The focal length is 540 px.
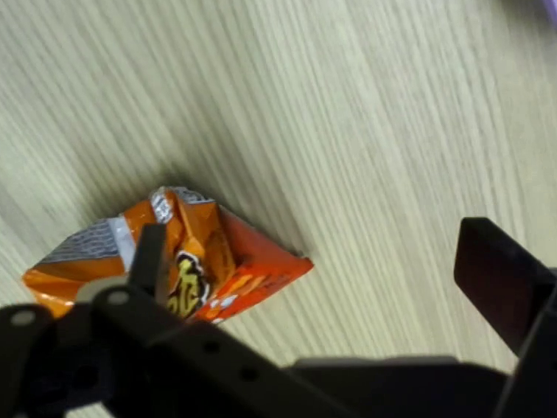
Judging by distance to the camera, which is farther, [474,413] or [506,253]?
[506,253]

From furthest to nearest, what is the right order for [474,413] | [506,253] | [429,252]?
[429,252] > [506,253] > [474,413]

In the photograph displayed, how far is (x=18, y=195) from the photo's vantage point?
247 mm

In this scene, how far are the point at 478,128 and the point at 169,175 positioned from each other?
154mm

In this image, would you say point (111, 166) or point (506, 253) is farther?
point (111, 166)

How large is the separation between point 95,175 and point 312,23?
122mm

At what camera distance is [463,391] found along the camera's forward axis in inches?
3.62

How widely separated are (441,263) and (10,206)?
23.2 centimetres

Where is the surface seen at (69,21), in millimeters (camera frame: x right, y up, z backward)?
(-88, 79, -214)

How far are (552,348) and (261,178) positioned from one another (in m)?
0.19

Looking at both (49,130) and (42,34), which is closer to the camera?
(42,34)

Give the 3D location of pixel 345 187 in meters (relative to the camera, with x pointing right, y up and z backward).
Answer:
(0.034, 0.011, -0.280)

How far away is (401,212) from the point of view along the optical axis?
0.29 m

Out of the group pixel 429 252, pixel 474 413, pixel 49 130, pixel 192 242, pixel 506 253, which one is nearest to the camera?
pixel 474 413

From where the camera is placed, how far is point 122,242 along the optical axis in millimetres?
238

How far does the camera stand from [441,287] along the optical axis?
1.067ft

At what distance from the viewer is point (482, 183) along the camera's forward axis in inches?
11.61

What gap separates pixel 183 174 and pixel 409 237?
0.422 ft

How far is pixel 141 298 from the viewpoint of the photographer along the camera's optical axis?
110 millimetres

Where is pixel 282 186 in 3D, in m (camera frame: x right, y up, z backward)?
(0.002, 0.012, -0.273)

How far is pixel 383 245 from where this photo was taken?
0.993 feet

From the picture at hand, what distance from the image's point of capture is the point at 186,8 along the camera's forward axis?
0.22m

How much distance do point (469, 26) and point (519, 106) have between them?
0.168 ft
